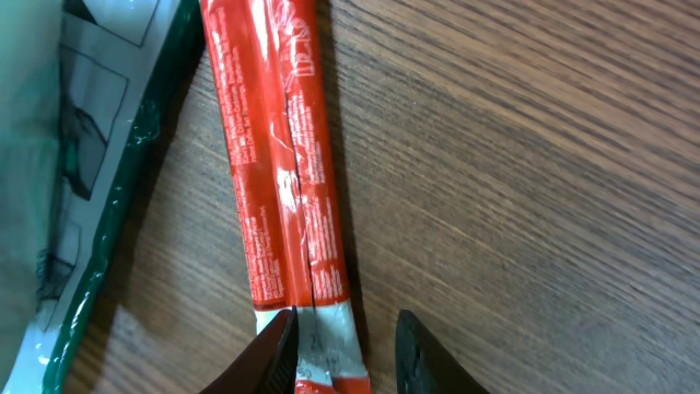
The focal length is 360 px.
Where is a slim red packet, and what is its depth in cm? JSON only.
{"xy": [260, 31], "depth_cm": 9.5}
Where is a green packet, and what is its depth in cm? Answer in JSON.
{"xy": [132, 42], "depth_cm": 9.7}
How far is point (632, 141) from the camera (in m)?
0.089
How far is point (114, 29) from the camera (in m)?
0.097
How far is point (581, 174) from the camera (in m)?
0.091
